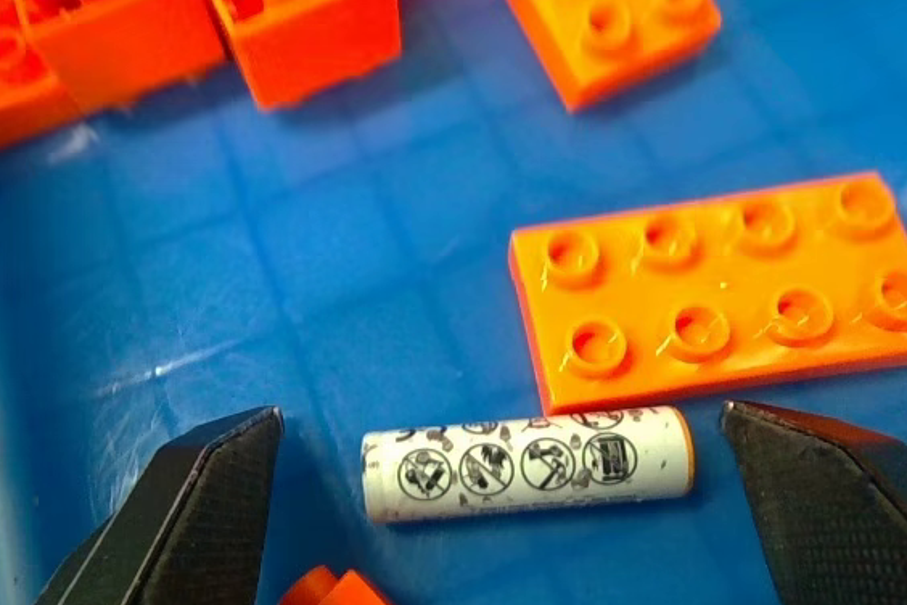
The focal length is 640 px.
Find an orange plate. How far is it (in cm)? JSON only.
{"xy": [732, 288], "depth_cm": 10.2}
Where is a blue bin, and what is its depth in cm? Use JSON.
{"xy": [41, 403], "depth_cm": 11.0}
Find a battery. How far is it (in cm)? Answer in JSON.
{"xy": [528, 464], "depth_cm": 9.3}
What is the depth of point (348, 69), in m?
0.130
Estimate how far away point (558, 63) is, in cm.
12.3
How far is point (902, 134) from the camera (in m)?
0.121
